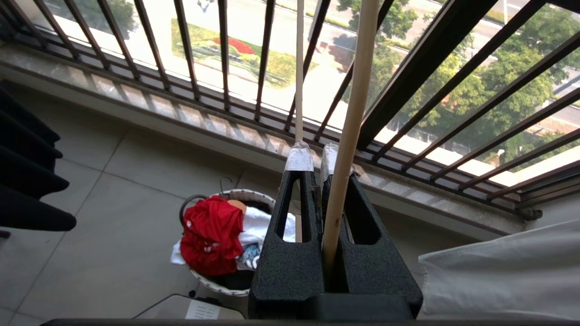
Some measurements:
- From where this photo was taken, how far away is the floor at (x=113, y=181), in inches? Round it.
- Roughly 51 in
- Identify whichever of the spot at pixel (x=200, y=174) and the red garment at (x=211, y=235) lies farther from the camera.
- The spot at pixel (x=200, y=174)
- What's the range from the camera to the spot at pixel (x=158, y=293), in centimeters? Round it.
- Roughly 118 cm
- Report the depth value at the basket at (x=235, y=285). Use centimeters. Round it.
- Roughly 95 cm
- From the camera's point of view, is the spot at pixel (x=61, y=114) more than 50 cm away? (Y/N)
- Y
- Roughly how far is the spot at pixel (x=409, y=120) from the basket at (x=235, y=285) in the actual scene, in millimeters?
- Roughly 776 mm
